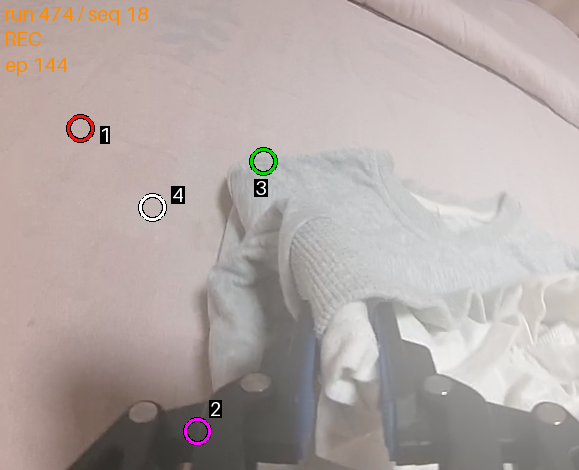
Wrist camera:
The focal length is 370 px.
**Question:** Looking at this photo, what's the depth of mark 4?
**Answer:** 22.3 cm.

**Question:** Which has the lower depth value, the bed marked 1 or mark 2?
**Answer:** Mark 2.

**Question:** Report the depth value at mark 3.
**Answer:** 24.8 cm.

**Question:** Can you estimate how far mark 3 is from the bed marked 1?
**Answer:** 14.5 cm.

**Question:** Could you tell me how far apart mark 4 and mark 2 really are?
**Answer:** 17.5 cm.

